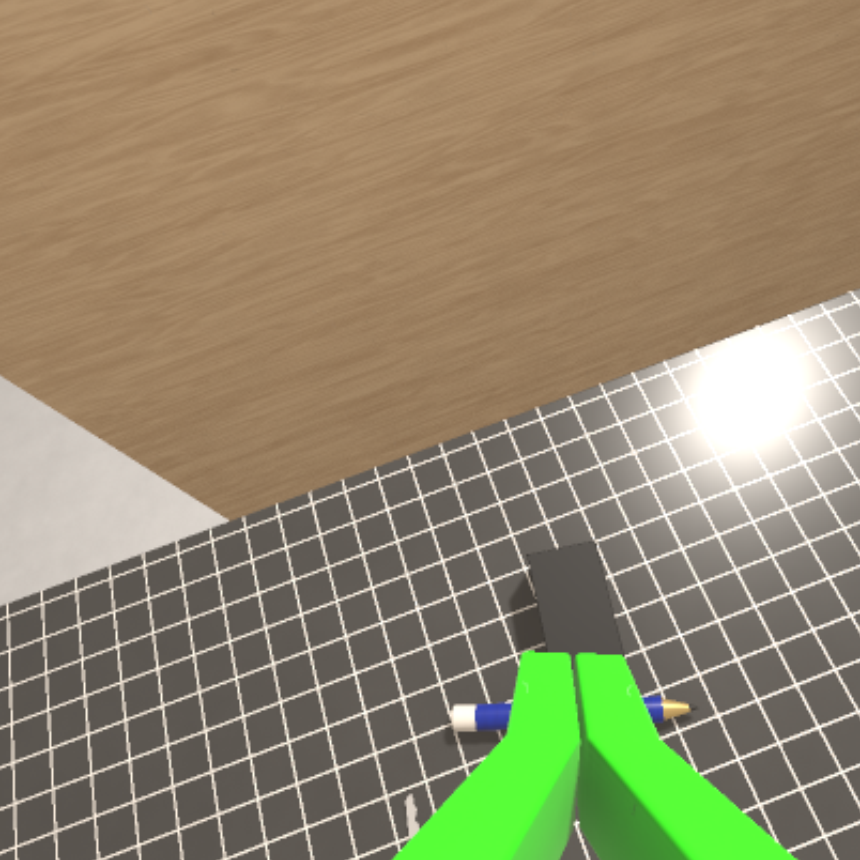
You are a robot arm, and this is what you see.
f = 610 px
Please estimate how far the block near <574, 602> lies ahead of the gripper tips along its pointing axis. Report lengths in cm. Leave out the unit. 24.4
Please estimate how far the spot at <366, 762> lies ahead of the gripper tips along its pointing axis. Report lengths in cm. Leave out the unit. 22.0
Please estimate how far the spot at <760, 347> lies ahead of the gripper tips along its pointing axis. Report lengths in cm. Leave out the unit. 38.6
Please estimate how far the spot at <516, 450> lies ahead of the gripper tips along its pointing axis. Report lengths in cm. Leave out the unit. 34.8
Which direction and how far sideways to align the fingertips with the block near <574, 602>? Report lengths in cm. 2.2 right
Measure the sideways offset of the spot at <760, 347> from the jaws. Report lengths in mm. 169 right
